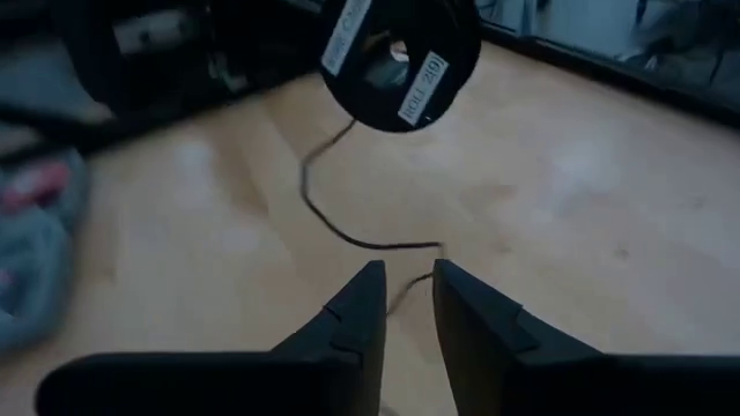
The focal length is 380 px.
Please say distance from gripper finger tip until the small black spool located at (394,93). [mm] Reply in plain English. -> The gap from the gripper tips to the small black spool located at (394,93) is around 87 millimeters.
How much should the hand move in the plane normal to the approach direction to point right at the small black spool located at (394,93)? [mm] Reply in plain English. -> To line the gripper up with the small black spool located at (394,93) in its own frame, it should move 2 millimeters to the left and 46 millimeters up.
